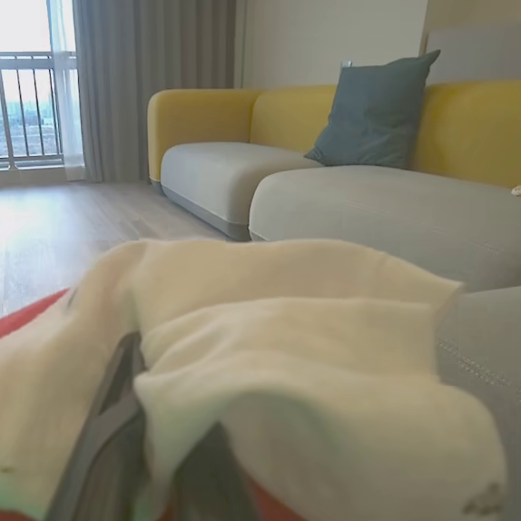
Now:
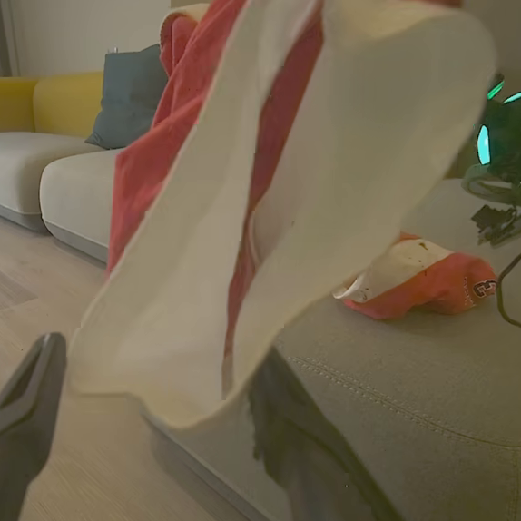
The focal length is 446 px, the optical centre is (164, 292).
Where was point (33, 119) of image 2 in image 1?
[249, 130]
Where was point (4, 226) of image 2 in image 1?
[205, 231]
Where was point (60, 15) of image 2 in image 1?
[291, 29]
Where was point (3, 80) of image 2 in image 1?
[227, 92]
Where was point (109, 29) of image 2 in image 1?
[342, 43]
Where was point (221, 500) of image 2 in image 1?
out of view
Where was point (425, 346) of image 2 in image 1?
out of view
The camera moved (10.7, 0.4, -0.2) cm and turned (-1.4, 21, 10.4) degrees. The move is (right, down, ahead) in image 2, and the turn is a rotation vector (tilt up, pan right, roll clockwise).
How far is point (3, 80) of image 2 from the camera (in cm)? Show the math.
Match in image 1: (227, 92)
Lens distortion: small
Corrected for the turn = (227, 92) rotated by (1.4, -21, -10.4) degrees = (22, 79)
Disparity in x = 22 - 3 = 19 px
Pixels from centre = 22 - 164 = -142 px
Depth = (focal length * move right - pixels from centre * move ahead) / disparity = (446 * 10.7 - (-142) * (-0.2)) / 19 = (4772.2 - 28.4) / 19 = 4743.8 / 19 = 249.7 cm
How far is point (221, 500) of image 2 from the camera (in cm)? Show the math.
Match in image 1: out of view, so can't triangulate
Depth by eye: about 70.6 cm
